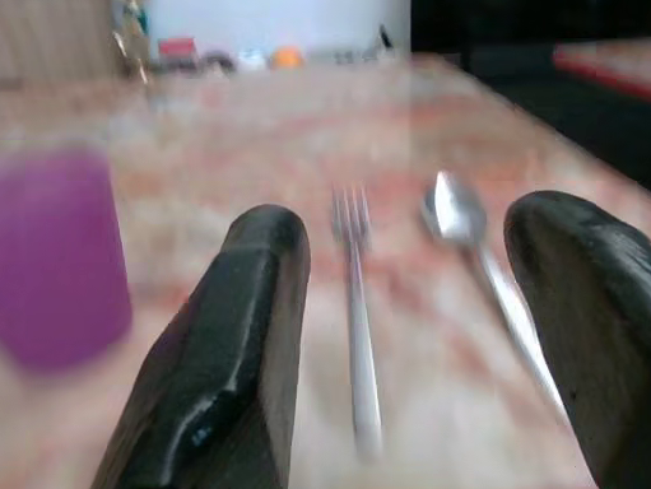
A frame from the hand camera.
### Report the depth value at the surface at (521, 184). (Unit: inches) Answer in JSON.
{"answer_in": 14.1}

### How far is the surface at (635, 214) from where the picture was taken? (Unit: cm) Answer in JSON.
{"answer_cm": 30.2}

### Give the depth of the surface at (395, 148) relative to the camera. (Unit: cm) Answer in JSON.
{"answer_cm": 45.1}

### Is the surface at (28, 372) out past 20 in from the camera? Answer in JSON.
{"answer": false}

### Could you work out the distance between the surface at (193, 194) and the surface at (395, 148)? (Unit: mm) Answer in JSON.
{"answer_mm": 178}

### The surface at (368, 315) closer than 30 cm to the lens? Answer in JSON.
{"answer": true}

